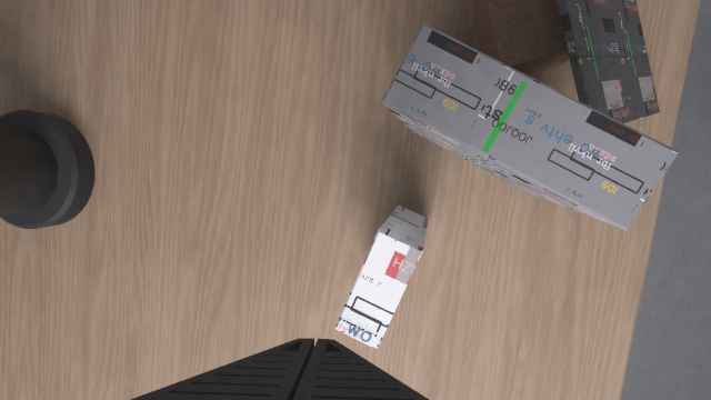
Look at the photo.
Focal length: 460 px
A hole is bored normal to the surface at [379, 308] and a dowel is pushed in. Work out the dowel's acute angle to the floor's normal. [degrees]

0 deg.

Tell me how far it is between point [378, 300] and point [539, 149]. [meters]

0.104 meters.

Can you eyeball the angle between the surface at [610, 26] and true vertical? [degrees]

37 deg.

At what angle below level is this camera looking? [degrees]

79 deg.

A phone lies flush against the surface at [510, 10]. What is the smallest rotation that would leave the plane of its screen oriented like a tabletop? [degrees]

0 deg.

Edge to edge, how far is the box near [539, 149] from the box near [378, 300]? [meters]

0.046 meters.

